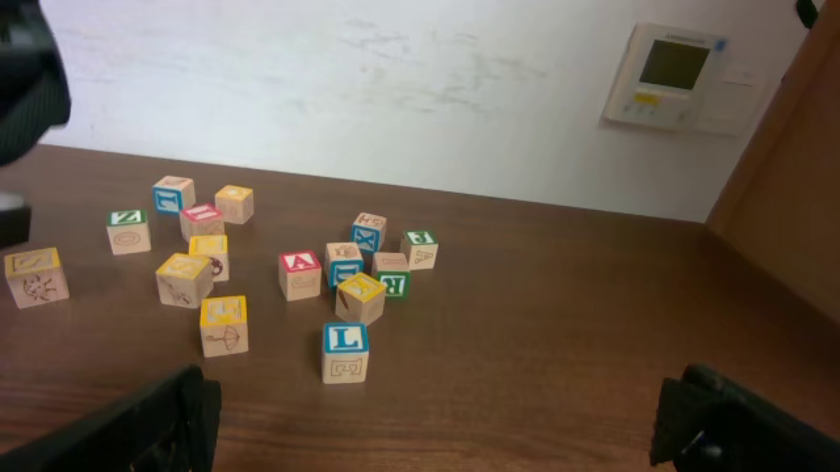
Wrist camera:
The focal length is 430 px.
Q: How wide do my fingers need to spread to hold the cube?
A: Around 3.6 cm, I'd say.
